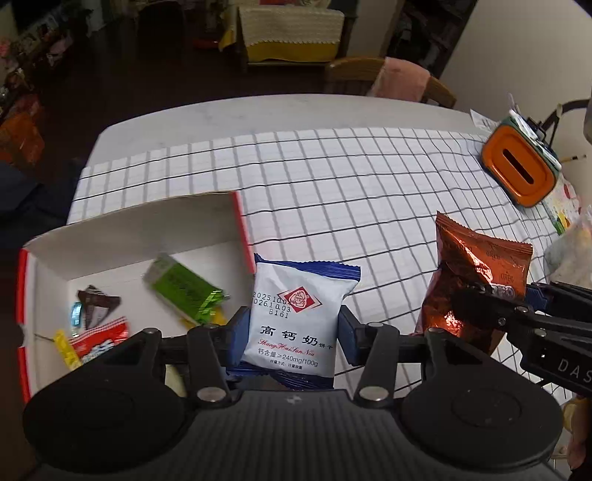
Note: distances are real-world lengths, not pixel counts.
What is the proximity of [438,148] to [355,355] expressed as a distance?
57.1cm

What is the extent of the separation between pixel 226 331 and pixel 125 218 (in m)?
0.225

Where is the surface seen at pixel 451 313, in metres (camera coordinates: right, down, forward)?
(0.109, 0.046, 0.165)

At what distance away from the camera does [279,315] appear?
0.471 ft

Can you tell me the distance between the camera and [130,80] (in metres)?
1.626

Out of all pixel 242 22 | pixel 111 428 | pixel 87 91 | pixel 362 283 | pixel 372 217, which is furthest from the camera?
pixel 87 91

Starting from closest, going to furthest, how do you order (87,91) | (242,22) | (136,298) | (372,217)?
(136,298) < (372,217) < (242,22) < (87,91)

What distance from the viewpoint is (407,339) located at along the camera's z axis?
92mm

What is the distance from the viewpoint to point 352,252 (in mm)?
383

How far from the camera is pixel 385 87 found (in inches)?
27.74

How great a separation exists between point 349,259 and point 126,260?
0.303 metres

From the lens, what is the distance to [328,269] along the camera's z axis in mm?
152

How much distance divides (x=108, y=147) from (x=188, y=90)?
1493 millimetres

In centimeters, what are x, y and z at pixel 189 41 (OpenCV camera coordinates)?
(-97.7, -193.0, 195.2)

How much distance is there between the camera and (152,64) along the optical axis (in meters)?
1.736

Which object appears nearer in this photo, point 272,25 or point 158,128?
point 158,128

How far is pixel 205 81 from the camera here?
5.345ft

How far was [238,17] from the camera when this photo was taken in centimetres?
129.3

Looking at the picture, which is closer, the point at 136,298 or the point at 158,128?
the point at 136,298

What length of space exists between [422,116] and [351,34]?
1.612m

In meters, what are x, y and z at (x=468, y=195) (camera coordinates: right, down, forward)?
(0.357, -0.104, 0.476)

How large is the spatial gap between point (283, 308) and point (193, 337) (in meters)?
0.061

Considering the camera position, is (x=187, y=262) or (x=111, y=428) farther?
(x=187, y=262)
